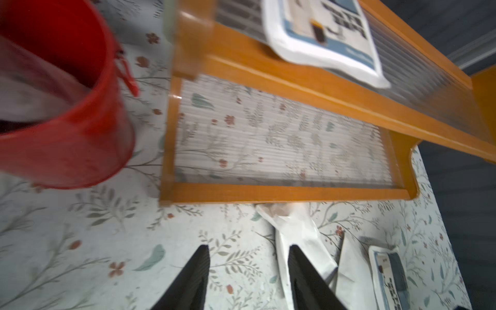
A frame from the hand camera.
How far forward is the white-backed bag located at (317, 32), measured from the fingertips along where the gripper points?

Something like 4.3 cm.

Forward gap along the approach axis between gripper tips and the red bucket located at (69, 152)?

Approx. 3.0 cm.

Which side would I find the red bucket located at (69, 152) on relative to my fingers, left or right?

Easy: left.

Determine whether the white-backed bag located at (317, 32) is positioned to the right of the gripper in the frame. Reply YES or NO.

YES.

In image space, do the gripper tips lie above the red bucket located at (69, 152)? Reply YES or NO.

NO.

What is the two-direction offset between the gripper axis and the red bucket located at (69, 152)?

Move the gripper 10.5 cm left and 4.3 cm up.

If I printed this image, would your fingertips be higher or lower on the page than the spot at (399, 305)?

The fingertips are higher in the image.

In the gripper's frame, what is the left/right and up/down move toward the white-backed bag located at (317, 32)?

It's 3.6 cm right and 10.0 cm up.

